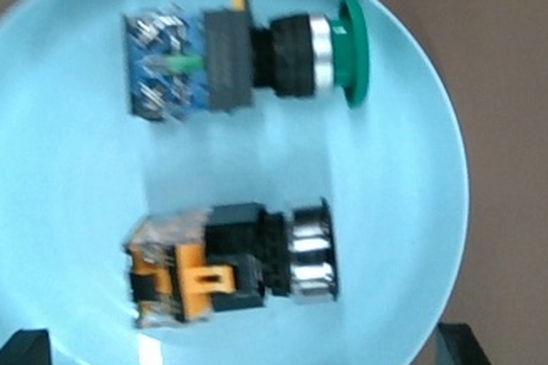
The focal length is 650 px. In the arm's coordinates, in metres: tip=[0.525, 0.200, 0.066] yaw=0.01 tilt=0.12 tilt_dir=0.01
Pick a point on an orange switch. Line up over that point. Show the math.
Orange switch: pixel (223, 265)
Spot straight below the gripper: (240, 281)
Gap right in the picture ≈ -0.005 m
Gap up in the picture ≈ 0.004 m
Picture right, in the arm's axes = (cos(yaw), sin(yaw)) = (cos(0.01), sin(0.01)) = (1.000, 0.010)
Picture up, in the arm's axes = (-sin(yaw), cos(yaw)) = (-0.010, 1.000)
Move = gap right × picture right + gap up × picture up = -0.005 × (1.000, 0.010) + 0.004 × (-0.010, 1.000) = (-0.005, 0.004) m
Target = tip + move = (0.525, 0.200) + (-0.005, 0.004) = (0.520, 0.204) m
Length of the move = √((-0.005)² + 0.004²) = 0.006 m
Lined up already (within 0.02 m)? 0.006 < 0.02, so yes
